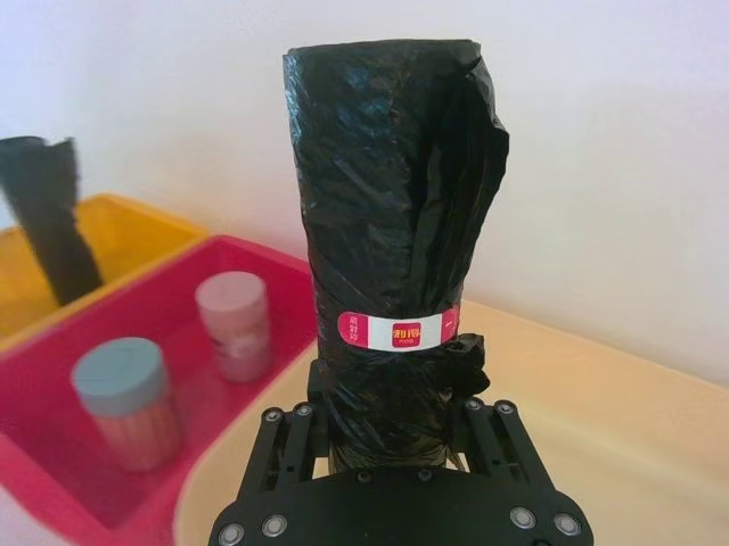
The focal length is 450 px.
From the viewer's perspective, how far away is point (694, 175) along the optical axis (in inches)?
10.42

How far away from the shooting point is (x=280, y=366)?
386 millimetres

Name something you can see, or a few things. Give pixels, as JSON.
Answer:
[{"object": "garbage bag", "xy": [393, 228]}, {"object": "red-and-white label band", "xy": [400, 332]}]

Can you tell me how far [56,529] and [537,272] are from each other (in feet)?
1.085

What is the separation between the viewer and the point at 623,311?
1.059ft

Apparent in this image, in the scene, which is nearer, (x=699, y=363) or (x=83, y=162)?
(x=699, y=363)

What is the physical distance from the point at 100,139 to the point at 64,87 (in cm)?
7.3

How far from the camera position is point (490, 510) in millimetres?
99

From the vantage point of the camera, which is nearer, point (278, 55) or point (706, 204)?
point (706, 204)

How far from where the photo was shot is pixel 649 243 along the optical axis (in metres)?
0.294

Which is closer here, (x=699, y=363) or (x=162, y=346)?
(x=699, y=363)

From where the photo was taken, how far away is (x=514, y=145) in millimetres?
308

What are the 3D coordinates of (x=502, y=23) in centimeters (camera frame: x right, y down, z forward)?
(8.6, -15.5, 27.8)

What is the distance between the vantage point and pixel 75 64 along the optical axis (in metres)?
0.506

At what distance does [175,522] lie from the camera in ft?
0.677

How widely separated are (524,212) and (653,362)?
0.132 m

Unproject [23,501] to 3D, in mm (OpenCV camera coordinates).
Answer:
(-170, 114, 222)

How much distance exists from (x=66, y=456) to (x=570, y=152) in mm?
402
